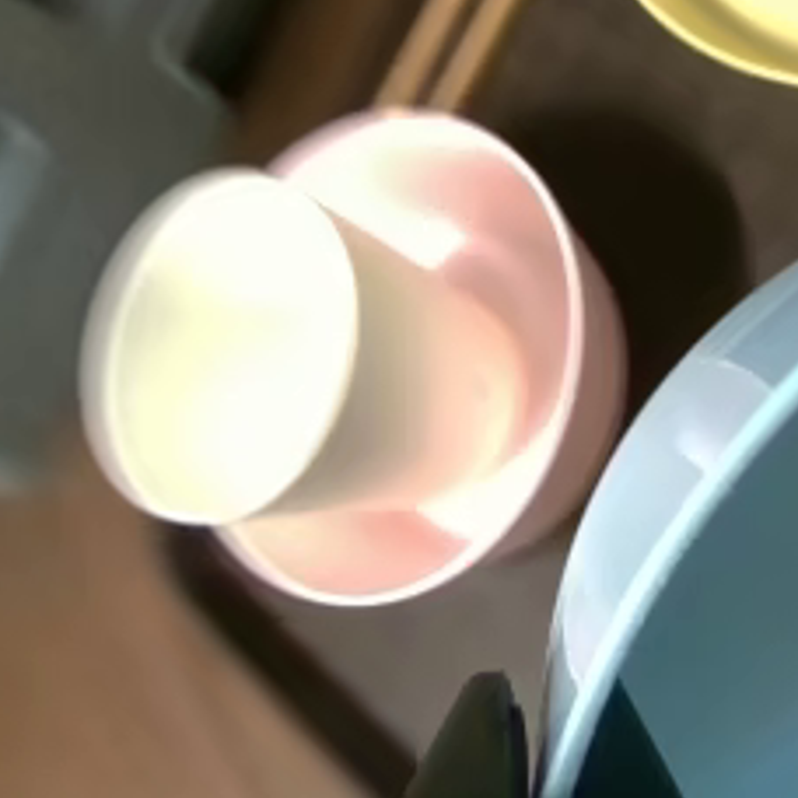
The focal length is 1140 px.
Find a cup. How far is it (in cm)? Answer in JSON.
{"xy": [299, 372], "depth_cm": 22.9}
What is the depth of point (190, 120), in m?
0.38
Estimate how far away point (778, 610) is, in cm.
12.5
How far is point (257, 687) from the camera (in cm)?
32.2
